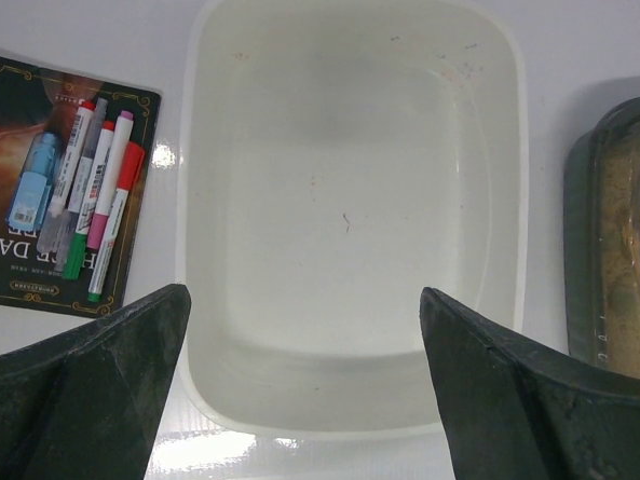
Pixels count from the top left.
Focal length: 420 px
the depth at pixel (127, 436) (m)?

I'd say 0.104 metres.

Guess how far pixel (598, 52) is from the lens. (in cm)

That's 44.1 centimetres.

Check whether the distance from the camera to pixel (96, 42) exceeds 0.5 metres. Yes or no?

No

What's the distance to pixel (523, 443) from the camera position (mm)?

It's roughly 77 millimetres from the lens.

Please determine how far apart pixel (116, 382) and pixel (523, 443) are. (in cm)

Best guess: 8.8 centimetres.

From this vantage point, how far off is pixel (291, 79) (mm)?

Around 401 millimetres.

